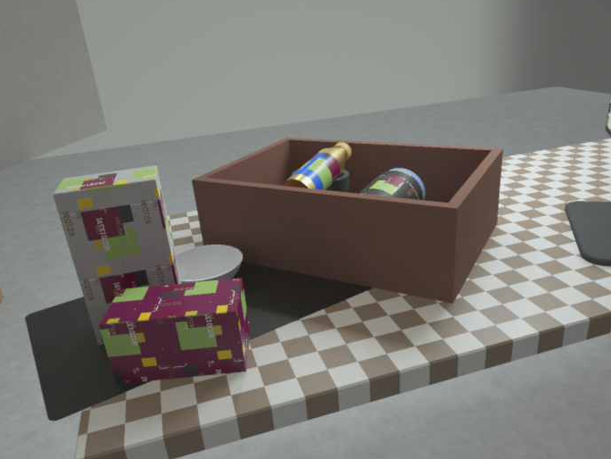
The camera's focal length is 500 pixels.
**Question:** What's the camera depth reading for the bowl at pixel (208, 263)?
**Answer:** 723 mm.

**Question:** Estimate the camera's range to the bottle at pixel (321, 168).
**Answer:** 720 mm.

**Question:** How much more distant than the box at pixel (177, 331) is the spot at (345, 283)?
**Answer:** 172 mm.

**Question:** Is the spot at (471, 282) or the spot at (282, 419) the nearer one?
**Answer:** The spot at (282, 419).

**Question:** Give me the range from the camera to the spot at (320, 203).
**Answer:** 632 mm.

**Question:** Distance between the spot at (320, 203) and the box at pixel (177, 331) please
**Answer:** 244 mm.

